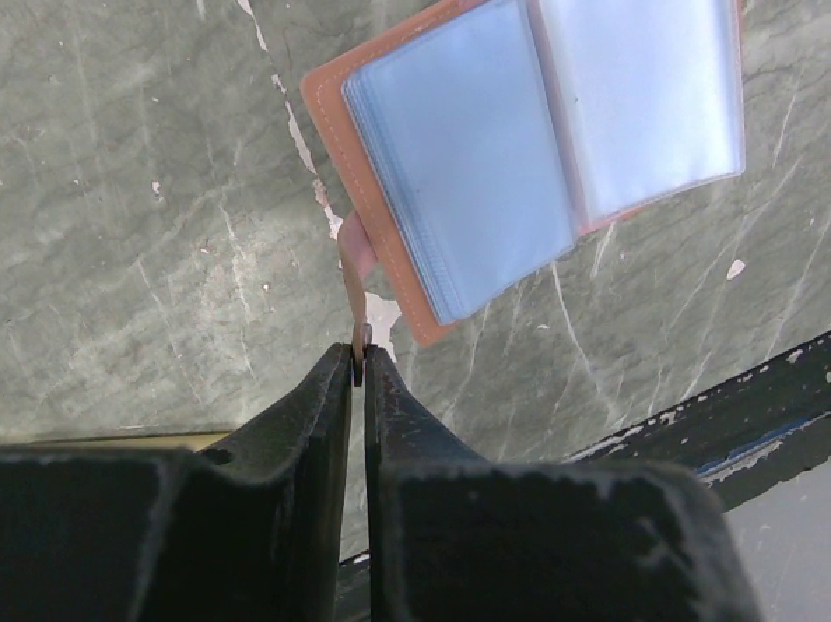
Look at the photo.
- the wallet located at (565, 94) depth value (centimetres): 18.4
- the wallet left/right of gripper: right
